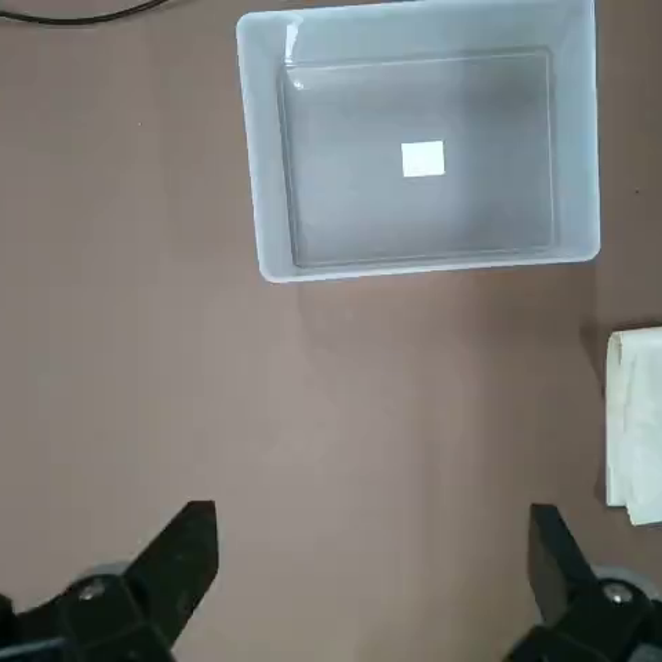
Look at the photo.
If the gripper were to line up with the box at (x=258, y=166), would it shift left or right?
=> left
Homework: given the wrist camera view, must the robot's hand move up or down to point directly at the box?
=> up
how far till the fingertips are even with the box
Use cm. No need to be exact.
=> 38 centimetres
